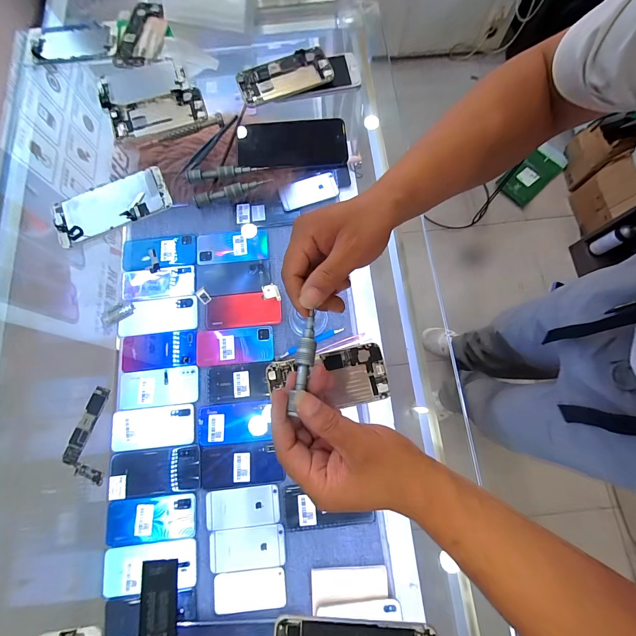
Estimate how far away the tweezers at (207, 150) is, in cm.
44.3
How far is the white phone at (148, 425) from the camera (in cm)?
61.2
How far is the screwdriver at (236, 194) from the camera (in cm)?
41.6
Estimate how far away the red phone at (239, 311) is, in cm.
67.2
